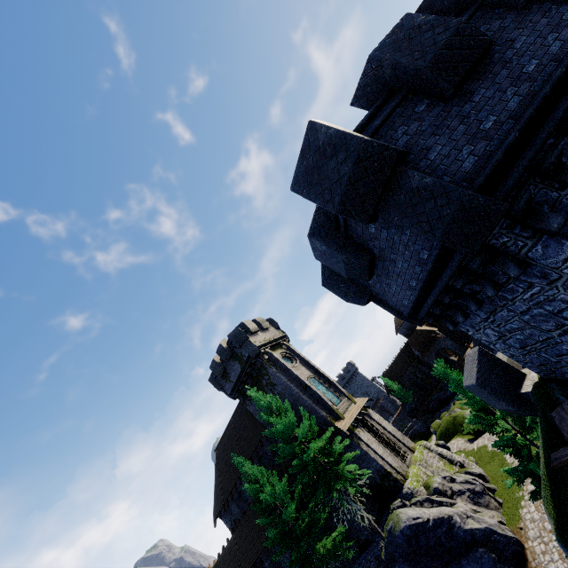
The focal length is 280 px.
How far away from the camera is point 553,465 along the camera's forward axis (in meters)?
4.57

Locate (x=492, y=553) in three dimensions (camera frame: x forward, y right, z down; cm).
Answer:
(1623, 1190, 1540)

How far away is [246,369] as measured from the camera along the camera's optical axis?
96.3 feet

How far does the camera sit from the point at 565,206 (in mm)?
4539

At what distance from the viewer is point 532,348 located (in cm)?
682

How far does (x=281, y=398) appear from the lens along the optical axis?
27844mm

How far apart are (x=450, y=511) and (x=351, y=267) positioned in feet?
63.9

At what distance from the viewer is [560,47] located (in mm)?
5129

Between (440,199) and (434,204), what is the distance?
0.39ft

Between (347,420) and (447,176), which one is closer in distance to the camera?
(447,176)

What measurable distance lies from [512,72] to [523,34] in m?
1.06

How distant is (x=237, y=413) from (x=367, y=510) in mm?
17655

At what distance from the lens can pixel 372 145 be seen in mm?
4797

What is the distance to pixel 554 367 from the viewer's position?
6.88 meters

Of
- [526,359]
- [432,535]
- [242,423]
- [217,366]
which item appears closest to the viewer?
[526,359]

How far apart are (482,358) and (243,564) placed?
32455mm

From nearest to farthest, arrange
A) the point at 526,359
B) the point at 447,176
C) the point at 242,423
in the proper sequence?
the point at 447,176
the point at 526,359
the point at 242,423

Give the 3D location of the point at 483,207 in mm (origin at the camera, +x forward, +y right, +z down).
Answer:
(4402, 3089, -1190)

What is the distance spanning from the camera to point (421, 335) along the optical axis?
56.7 m

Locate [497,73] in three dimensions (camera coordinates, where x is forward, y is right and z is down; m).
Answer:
(5.27, 3.96, -3.91)

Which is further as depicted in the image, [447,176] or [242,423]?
[242,423]

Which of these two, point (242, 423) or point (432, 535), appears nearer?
point (432, 535)

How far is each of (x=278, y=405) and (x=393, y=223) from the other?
19184mm
